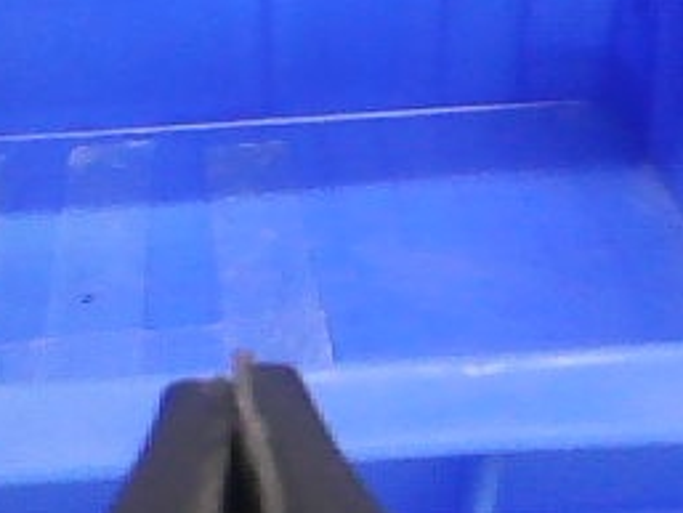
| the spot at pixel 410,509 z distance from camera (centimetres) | 16 |
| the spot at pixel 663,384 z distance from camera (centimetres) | 15 |
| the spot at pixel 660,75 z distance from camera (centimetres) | 44 |
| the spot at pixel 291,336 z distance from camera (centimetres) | 39 |
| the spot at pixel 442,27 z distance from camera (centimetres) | 46 |
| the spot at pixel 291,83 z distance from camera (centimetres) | 46 |
